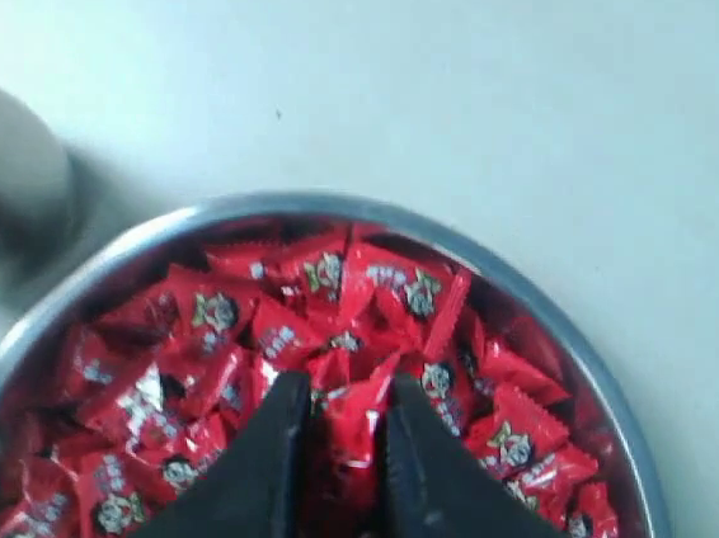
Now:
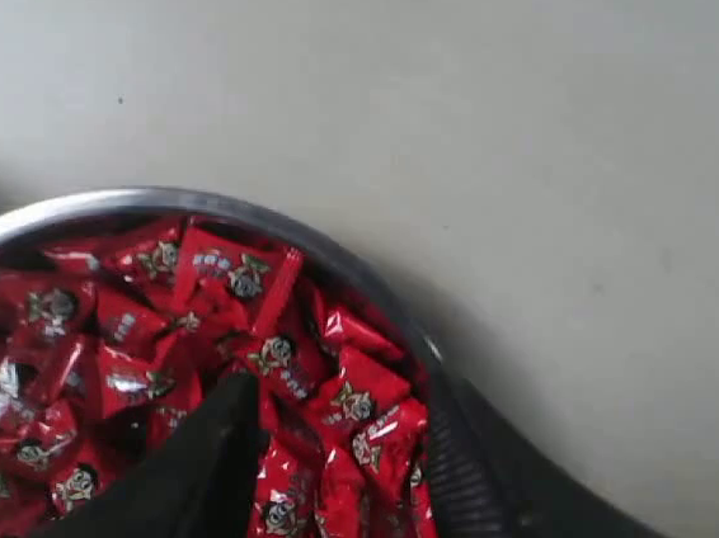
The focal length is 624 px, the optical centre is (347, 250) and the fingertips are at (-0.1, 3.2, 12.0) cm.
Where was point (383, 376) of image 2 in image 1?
[541, 418]
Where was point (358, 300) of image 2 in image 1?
[524, 330]
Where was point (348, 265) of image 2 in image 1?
[522, 291]
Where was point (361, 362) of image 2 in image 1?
[520, 401]
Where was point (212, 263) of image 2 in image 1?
[389, 275]
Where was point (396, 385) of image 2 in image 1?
[555, 430]
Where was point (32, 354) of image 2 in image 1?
[187, 363]
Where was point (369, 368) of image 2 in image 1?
[527, 408]
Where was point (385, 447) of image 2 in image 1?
[541, 498]
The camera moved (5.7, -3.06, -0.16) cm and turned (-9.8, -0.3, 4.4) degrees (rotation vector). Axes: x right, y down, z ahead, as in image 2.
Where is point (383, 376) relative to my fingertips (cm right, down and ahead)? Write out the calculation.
Same point in image 1: (541, 418)
Lens distortion: small
With the camera's turn undone = (541, 418) rotated by (9.8, 0.3, -4.4) degrees = (547, 293)
Disparity in x = 547 − 383 = 164 px
Pixels from centre = 547 − 347 = 200 px
Depth = (focal length × move right − pixels from centre × move ahead) / disparity = (624 × 5.7 − 200 × (-0.16)) / 164 = (3556.8 − (-32)) / 164 = 3588.8 / 164 = 21.9 cm
Right of the camera = (x − centre x) × depth / focal length = (383 − 347) × 21.9 / 624 = 1.3 cm
Down from the camera = (y − centre y) × depth / focal length = (376 − 250) × 21.9 / 624 = 4.4 cm
Offset = (right, down, depth) − fingertips = (1.3, 4.4, 21.9) − (-0.1, 3.2, 12.0) = (1.4, 1.2, 9.9) cm
Between the fingers? no
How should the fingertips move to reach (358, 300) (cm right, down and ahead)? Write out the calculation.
Same point in image 1: (524, 330)
Lens distortion: small
With the camera's turn undone = (524, 330) rotated by (9.8, 0.3, -4.4) degrees = (528, 209)
Disparity in x = 528 − 358 = 170 px
Pixels from centre = 528 − 347 = 181 px
Depth = (focal length × move right − pixels from centre × move ahead) / disparity = (624 × 5.7 − 181 × (-0.16)) / 170 = (3556.8 − (-28.96)) / 170 = 3585.76 / 170 = 21.1 cm
Right of the camera = (x − centre x) × depth / focal length = (358 − 347) × 21.1 / 624 = 0.4 cm
Down from the camera = (y − centre y) × depth / focal length = (300 − 250) × 21.1 / 624 = 1.7 cm
Offset = (right, down, depth) − fingertips = (0.4, 1.7, 21.1) − (-0.1, 3.2, 12.0) = (0.5, -1.5, 9.1) cm
Between the fingers? no
